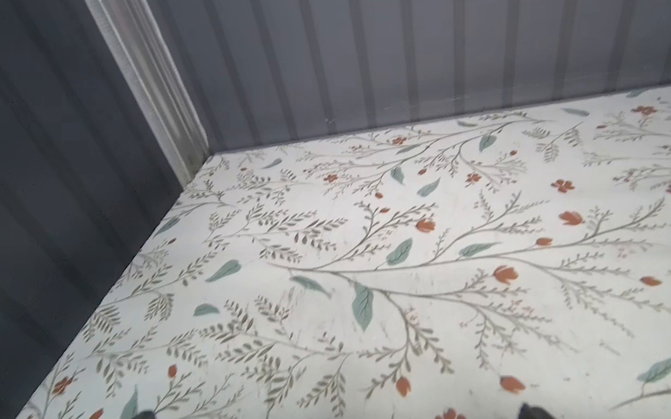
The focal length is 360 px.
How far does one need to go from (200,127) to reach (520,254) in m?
0.454

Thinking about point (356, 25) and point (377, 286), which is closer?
point (377, 286)

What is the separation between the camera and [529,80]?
0.439 m

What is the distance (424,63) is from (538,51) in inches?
5.03

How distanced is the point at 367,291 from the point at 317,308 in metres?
0.037

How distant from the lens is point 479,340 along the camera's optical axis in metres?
0.212

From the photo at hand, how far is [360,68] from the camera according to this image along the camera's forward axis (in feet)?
1.508

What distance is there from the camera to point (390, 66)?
453mm

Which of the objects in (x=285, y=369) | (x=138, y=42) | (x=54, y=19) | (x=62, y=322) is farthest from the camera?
(x=138, y=42)

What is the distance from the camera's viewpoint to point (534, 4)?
0.396 metres

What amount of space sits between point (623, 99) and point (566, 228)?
0.211 metres

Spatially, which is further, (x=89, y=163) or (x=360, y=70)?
(x=360, y=70)

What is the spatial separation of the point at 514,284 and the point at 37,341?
0.396 meters

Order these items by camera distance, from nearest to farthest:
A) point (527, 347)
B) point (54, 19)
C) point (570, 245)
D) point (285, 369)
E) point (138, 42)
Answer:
point (527, 347) → point (285, 369) → point (570, 245) → point (54, 19) → point (138, 42)

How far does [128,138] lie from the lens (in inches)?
17.81

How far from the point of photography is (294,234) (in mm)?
331

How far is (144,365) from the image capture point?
254 mm

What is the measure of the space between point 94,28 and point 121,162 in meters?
0.139

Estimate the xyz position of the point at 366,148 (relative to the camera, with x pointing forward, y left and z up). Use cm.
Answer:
(42.1, -3.6, 6.5)

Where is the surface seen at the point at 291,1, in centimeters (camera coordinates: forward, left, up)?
(42.8, 5.0, 22.3)

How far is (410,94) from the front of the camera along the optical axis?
0.470 meters

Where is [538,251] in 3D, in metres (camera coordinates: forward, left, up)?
(0.253, -0.142, -0.028)
